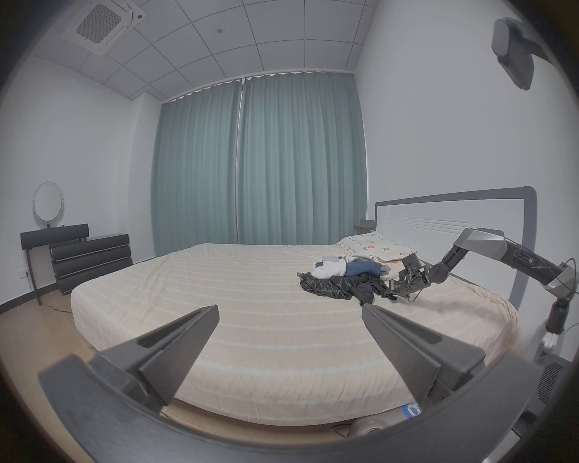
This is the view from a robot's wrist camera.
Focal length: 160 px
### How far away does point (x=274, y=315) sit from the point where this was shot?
Approx. 0.49 meters.

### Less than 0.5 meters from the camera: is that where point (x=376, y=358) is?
Yep.

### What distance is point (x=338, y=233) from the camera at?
Approx. 1.98 meters.

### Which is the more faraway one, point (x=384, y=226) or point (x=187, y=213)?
Point (x=187, y=213).

